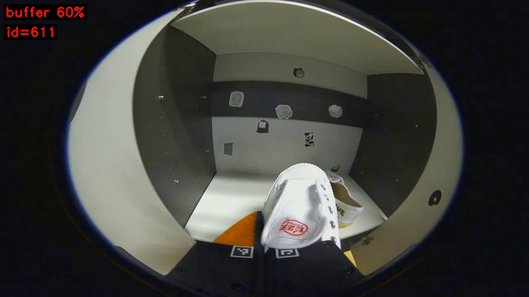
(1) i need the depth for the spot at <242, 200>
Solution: Approximately 32.2 cm.
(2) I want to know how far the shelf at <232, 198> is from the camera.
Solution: Approximately 32.4 cm.
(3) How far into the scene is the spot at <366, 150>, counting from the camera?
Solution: Approximately 34.9 cm.
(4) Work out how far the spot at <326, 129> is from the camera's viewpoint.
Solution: Approximately 38.1 cm.
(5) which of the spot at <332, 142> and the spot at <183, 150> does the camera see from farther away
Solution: The spot at <332, 142>.
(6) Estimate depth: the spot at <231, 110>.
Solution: Approximately 36.3 cm.
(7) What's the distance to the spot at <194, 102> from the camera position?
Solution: Approximately 24.5 cm.
